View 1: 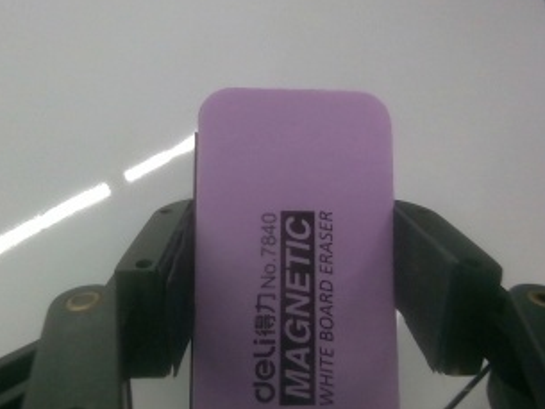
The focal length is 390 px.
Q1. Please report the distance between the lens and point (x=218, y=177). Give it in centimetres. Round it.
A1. 9 cm

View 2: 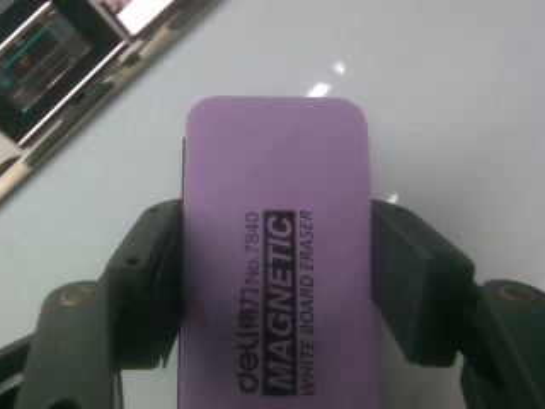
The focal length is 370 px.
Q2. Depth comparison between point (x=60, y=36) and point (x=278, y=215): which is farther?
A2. Point (x=60, y=36)

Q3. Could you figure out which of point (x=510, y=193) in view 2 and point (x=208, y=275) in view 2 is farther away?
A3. Point (x=510, y=193) in view 2

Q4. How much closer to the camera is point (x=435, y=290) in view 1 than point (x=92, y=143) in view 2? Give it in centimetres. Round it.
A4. 5 cm

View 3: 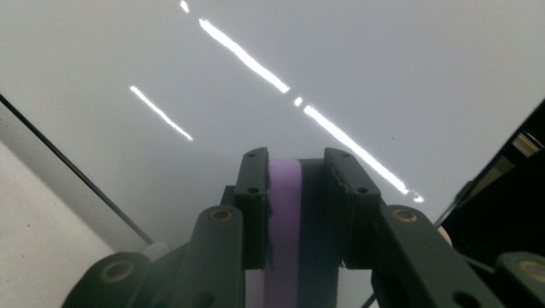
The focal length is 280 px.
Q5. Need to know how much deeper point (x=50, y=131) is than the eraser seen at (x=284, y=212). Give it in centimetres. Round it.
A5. 6 cm

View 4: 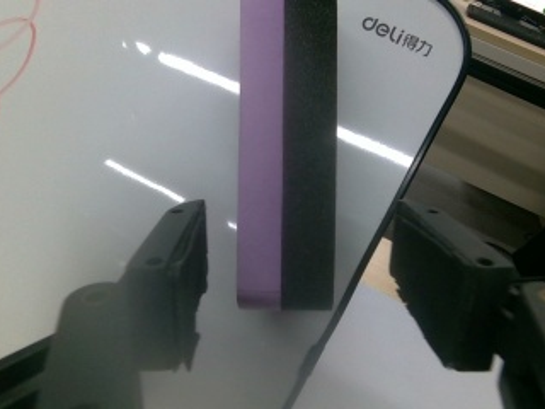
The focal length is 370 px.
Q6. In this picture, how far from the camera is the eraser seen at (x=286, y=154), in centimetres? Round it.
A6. 11 cm

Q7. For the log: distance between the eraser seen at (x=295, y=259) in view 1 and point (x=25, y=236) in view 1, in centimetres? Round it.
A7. 10 cm

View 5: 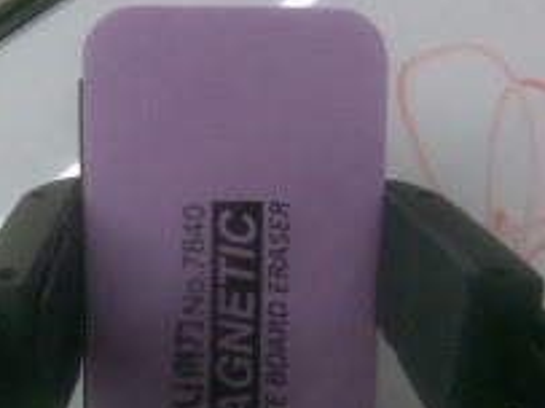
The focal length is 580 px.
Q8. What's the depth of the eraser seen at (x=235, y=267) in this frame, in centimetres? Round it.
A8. 9 cm

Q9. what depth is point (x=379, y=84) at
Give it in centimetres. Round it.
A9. 9 cm

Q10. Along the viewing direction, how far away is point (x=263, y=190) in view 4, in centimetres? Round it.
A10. 11 cm

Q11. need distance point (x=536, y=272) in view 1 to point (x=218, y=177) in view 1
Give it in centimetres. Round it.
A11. 21 cm

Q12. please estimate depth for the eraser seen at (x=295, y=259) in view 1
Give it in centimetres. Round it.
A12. 9 cm

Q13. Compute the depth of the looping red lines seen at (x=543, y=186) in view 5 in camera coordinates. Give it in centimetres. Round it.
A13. 15 cm

